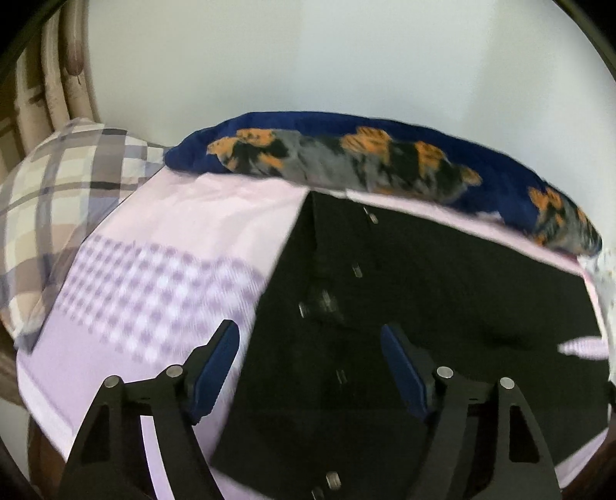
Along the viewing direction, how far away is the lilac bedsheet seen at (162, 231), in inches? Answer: 10.9 inches
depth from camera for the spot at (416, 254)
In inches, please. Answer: 10.9 inches
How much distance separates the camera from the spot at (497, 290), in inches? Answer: 9.7 inches
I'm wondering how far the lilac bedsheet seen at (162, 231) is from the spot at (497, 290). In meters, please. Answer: 0.463 meters
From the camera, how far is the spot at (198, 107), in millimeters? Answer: 437 millimeters
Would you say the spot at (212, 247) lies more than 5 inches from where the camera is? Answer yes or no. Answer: Yes
